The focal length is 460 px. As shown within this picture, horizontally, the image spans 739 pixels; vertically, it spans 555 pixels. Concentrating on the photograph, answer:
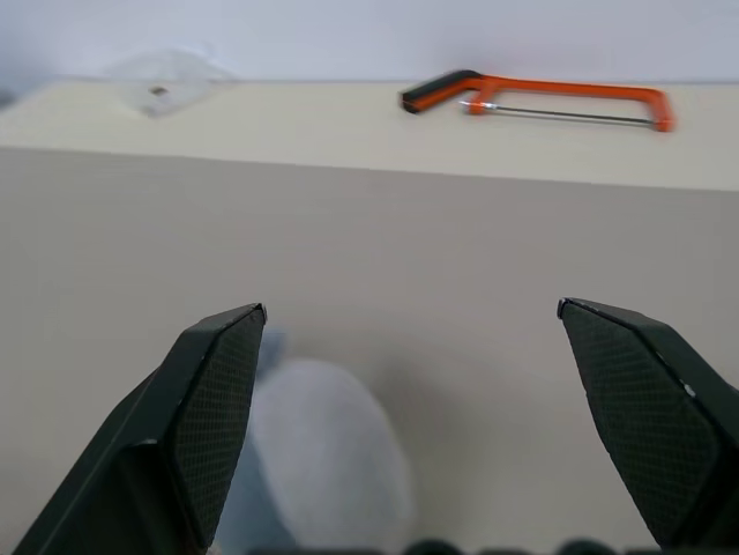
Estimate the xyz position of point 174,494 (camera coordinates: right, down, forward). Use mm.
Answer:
(-26, 30, 62)

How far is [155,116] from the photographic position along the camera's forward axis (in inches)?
22.77

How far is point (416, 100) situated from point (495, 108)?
0.082 metres

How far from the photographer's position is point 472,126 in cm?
44.9

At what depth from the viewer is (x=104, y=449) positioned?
0.188 feet

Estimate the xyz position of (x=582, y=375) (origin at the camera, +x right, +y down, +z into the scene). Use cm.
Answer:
(4.7, 2.1, 9.7)

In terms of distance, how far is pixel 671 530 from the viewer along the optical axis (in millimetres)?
68

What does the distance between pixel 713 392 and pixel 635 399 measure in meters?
0.014

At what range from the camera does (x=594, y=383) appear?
0.091 m

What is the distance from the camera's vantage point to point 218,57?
615 millimetres

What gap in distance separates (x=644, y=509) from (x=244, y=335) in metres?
0.076

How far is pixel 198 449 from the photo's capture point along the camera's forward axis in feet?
0.218

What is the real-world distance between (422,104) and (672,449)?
45.8cm

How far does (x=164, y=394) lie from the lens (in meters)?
0.064

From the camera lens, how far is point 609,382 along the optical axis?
0.278ft

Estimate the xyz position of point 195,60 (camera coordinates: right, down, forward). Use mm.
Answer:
(-230, -296, 617)
